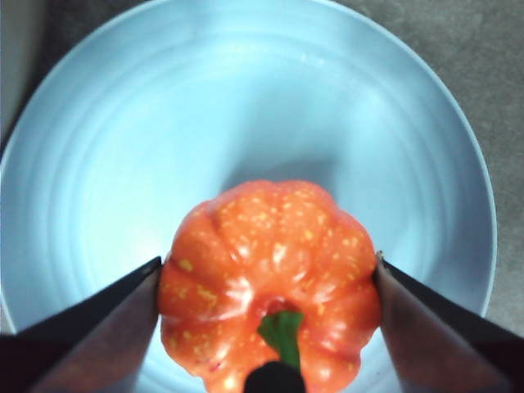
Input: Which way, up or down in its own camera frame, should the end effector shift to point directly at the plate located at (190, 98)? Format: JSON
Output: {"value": "up"}
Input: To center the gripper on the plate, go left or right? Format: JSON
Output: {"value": "left"}
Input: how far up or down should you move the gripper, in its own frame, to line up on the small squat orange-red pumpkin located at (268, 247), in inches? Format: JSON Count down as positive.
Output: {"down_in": -0.8}
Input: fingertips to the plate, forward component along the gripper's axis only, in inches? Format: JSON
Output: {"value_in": 2.3}
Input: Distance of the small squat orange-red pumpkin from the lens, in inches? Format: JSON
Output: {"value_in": 4.1}
